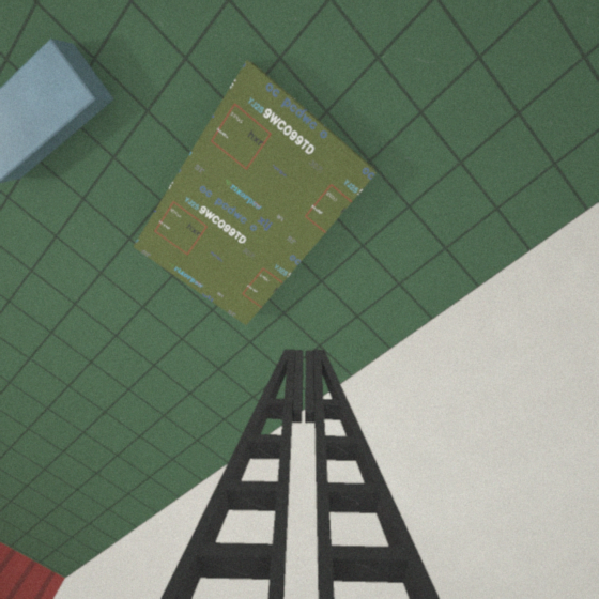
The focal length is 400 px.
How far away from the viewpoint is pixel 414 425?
65.08 inches

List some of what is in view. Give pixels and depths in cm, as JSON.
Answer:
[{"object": "book", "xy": [252, 196], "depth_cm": 32.1}, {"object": "block", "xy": [46, 106], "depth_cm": 29.7}]

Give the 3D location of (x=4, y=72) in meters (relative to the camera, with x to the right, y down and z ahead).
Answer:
(-0.233, -0.180, 0.315)

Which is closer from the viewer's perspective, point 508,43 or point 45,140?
point 508,43

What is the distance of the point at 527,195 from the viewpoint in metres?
0.323

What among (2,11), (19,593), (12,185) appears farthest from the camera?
(19,593)

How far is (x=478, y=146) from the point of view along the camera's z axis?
310 mm

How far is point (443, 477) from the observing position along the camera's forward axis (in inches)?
69.82

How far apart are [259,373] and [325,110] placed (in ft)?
0.863

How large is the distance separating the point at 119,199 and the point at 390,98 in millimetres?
244

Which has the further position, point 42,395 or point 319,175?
point 42,395

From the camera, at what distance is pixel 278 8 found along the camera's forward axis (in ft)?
0.923

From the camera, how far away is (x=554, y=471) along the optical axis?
170.1 centimetres

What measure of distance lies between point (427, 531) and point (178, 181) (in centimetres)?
215.9

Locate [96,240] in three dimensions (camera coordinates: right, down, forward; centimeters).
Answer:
(-19.0, -5.6, 37.3)

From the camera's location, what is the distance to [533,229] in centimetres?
33.5

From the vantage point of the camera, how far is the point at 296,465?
1.818 meters

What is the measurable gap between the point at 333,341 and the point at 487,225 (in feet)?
0.577
